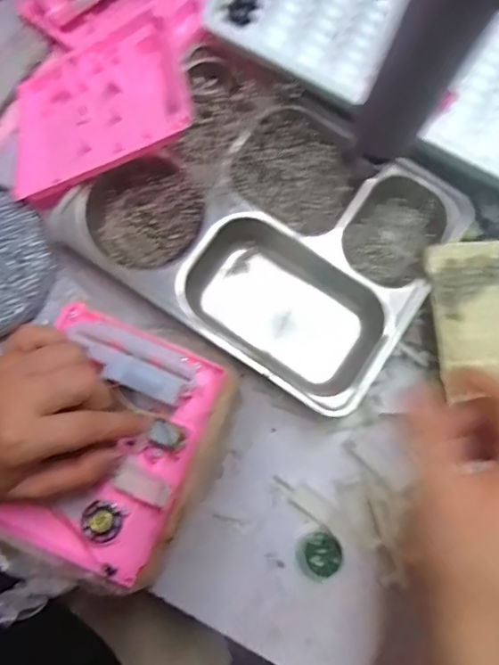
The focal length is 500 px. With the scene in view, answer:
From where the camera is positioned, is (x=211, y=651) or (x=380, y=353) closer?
(x=380, y=353)

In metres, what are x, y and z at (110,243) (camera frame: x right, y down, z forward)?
(-0.114, -0.073, 0.409)

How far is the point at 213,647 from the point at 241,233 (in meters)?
0.404

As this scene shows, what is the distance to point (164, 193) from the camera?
413 mm

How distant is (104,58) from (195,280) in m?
0.201

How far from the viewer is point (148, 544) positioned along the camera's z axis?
349 millimetres

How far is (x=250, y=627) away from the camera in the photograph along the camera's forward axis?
0.371m

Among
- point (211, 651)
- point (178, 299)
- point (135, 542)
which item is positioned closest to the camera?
point (135, 542)

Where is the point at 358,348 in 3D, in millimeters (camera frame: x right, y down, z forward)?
(88, 13, 403)

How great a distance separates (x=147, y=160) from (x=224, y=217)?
81 millimetres

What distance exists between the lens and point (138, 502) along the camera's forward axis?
1.166ft

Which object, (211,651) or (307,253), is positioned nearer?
(307,253)

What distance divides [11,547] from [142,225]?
259 millimetres

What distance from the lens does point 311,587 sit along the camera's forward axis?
0.377 m

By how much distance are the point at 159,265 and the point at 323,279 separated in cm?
13.5

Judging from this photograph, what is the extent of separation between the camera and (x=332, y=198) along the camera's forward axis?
42.1cm

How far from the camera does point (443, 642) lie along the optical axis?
0.251m

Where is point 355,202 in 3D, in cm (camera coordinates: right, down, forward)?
(8.8, -10.8, 41.7)

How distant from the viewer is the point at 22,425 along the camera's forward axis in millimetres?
285

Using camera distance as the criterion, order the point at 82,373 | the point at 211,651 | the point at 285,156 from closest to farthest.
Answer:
the point at 82,373
the point at 285,156
the point at 211,651

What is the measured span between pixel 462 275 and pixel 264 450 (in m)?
0.210

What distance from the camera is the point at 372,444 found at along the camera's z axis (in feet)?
1.305
